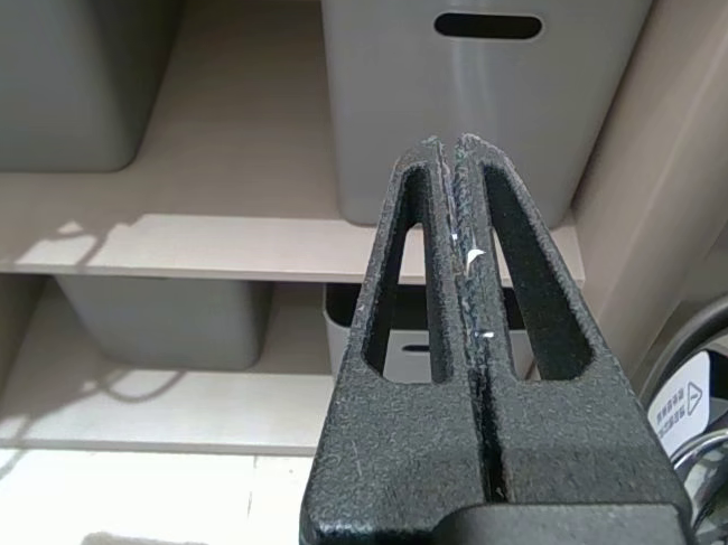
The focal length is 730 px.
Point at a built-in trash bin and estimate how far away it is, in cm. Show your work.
Location: (479, 21)
Edge pixels: (329, 74), (620, 76)
Span in pixels = √((620 - 329)² + (76 - 74)²) = 291 px
True span ≈ 23.0 cm
Depth = focal length × true span / span in pixels = 730 × 23.0 / 291 = 57.7 cm
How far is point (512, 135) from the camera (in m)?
0.628
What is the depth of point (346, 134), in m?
0.634
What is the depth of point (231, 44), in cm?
93.8
